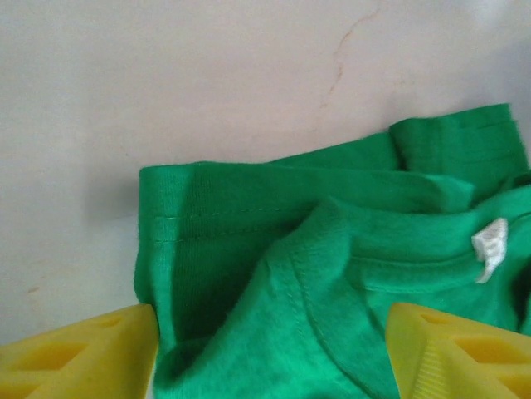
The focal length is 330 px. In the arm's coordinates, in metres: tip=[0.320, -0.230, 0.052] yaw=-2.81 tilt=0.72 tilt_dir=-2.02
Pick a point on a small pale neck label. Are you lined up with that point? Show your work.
Small pale neck label: pixel (489, 249)
Going straight down, the gripper lands at: (271, 320)
Offset right in the picture ≈ 0.092 m
Offset up in the picture ≈ 0.015 m
Picture right, in the arm's axes = (cos(yaw), sin(yaw)) = (cos(-2.81), sin(-2.81)) = (-0.946, -0.326)
Picture up, in the arm's axes = (-sin(yaw), cos(yaw)) = (0.326, -0.946)
Move = offset right × picture right + offset up × picture up = 0.092 × (-0.946, -0.326) + 0.015 × (0.326, -0.946) = (-0.082, -0.044) m
New position = tip + move = (0.320, -0.230) + (-0.082, -0.044) = (0.238, -0.274) m
Length of the move = √((-0.082)² + (-0.044)²) = 0.093 m
Lined up (within 0.02 m)? 0.093 ≥ 0.02, so no
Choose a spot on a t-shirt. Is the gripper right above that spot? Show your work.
T-shirt: pixel (249, 224)
Going straight down, the gripper lands at: (271, 320)
Offset right in the picture ≈ -0.003 m
Offset up in the picture ≈ 0.028 m
Picture right, in the arm's axes = (cos(yaw), sin(yaw)) = (cos(-2.81), sin(-2.81)) = (-0.946, -0.326)
Picture up, in the arm's axes = (-sin(yaw), cos(yaw)) = (0.326, -0.946)
Move = offset right × picture right + offset up × picture up = -0.003 × (-0.946, -0.326) + 0.028 × (0.326, -0.946) = (0.012, -0.026) m
New position = tip + move = (0.320, -0.230) + (0.012, -0.026) = (0.332, -0.256) m
Length of the move = √(0.012² + (-0.026)²) = 0.029 m
Lined up (within 0.02 m)? 0.029 ≥ 0.02, so no
